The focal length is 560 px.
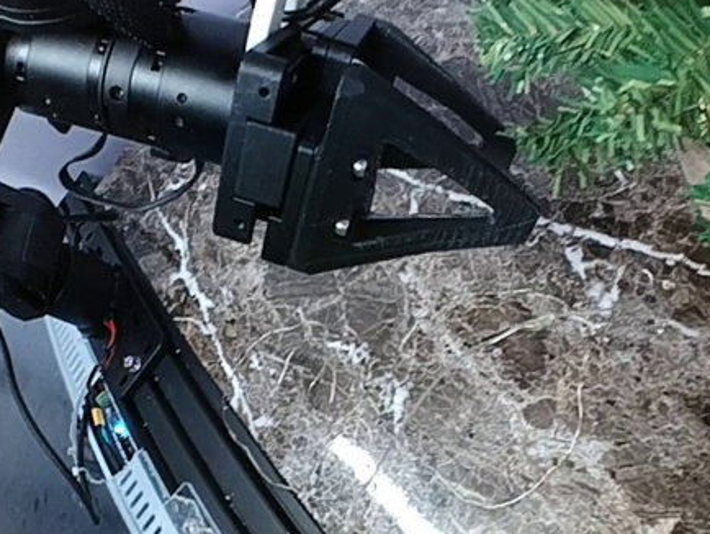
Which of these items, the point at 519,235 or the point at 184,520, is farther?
the point at 184,520

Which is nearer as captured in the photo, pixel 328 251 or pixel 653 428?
pixel 328 251

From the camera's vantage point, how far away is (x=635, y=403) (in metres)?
0.24

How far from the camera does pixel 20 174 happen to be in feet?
1.80

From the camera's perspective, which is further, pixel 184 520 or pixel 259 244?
pixel 259 244

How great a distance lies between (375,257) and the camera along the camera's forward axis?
188 millimetres

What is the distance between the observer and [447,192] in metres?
0.34

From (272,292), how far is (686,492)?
0.912 feet

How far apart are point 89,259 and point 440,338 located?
0.30 metres

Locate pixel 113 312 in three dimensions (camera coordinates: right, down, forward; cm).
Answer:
(-20.2, 3.7, 43.8)

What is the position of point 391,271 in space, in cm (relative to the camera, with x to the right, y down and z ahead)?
(2.2, 0.2, 33.6)

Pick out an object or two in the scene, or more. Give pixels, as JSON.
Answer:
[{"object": "tree", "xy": [678, 31]}]

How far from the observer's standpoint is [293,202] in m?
0.17

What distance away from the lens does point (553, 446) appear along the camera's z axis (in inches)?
9.85

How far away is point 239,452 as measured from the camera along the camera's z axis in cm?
33.8

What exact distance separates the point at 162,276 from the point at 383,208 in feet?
0.66

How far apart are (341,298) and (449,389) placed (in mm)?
93

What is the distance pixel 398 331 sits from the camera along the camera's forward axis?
0.32 meters
